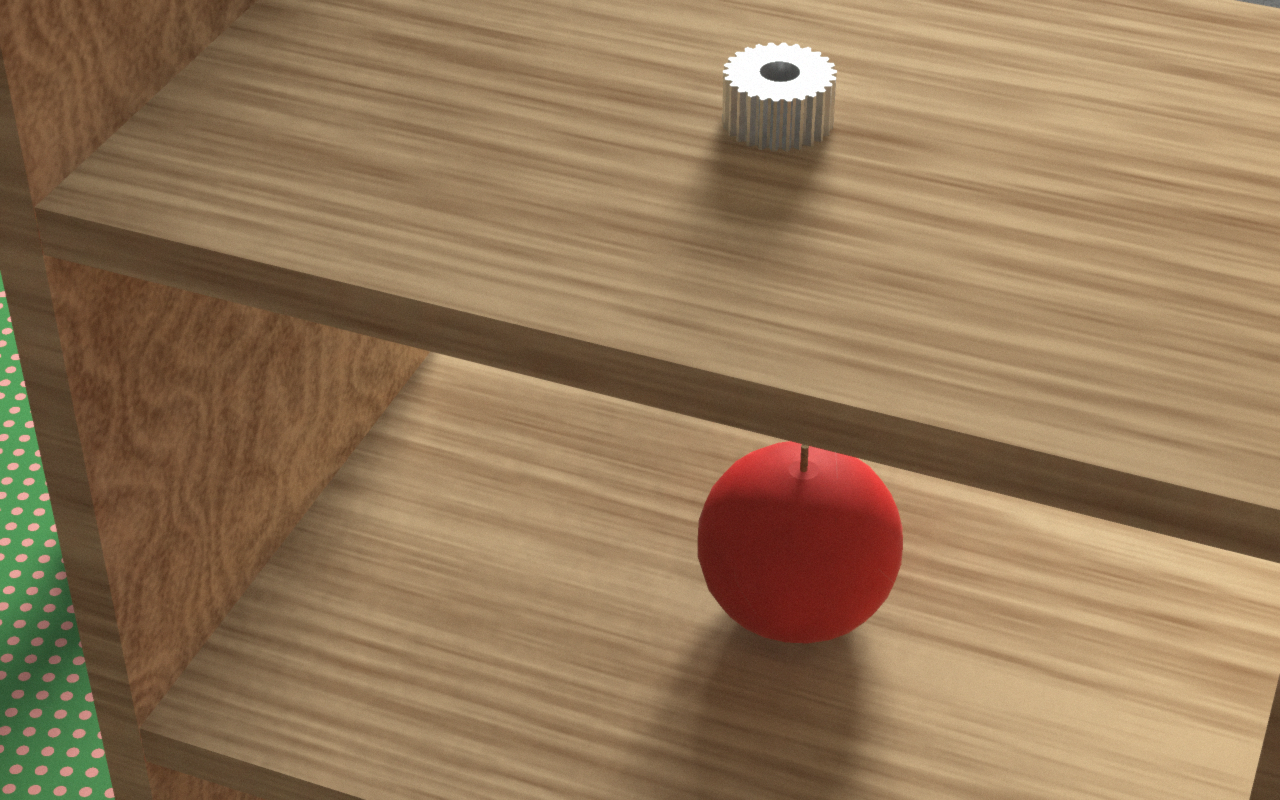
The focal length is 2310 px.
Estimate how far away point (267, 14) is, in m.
0.706
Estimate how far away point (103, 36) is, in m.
0.637
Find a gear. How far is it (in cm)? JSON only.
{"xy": [778, 97], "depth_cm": 63.6}
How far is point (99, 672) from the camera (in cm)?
74.2
